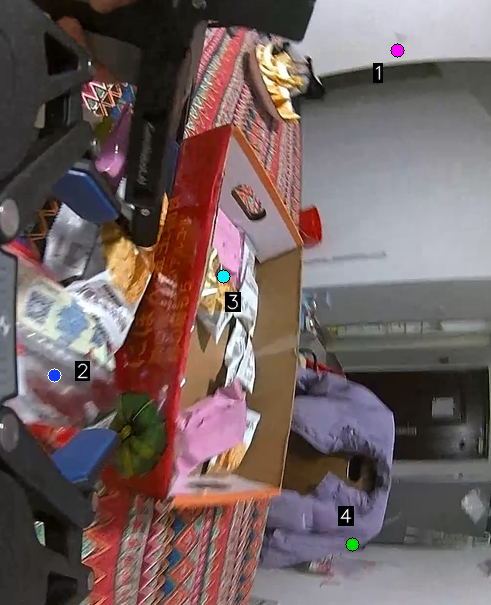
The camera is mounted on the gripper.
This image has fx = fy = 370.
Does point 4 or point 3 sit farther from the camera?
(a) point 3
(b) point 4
b
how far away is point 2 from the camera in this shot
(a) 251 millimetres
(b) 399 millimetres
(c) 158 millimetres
c
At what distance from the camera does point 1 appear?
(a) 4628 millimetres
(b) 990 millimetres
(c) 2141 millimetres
c
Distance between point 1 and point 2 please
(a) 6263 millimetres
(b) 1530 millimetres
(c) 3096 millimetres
c
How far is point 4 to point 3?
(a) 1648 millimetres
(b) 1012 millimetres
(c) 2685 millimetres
b
